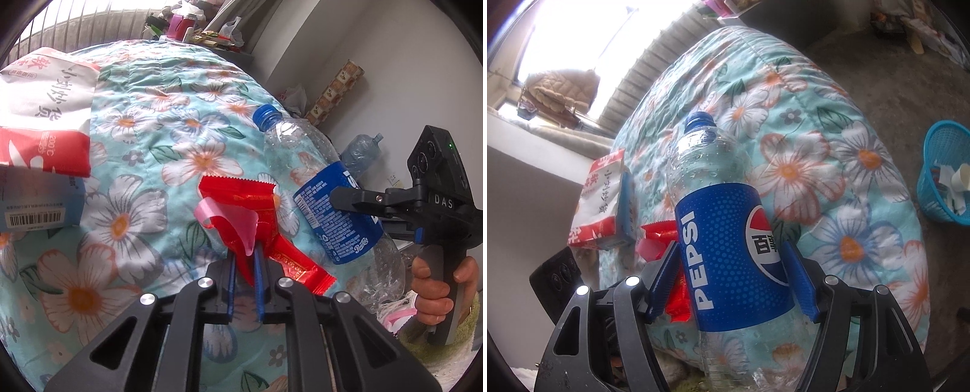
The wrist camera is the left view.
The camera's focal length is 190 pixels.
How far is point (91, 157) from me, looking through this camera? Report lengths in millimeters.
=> 108 millimeters, roughly.
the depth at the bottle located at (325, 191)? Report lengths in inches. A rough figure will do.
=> Maybe 6 inches.
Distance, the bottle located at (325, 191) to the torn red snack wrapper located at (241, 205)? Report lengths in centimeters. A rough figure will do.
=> Approximately 8 centimeters.
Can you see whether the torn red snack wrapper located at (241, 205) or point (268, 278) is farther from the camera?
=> That would be the torn red snack wrapper located at (241, 205).
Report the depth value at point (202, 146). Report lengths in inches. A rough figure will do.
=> Maybe 6 inches.
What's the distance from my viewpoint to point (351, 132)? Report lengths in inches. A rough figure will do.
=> Looks like 53 inches.
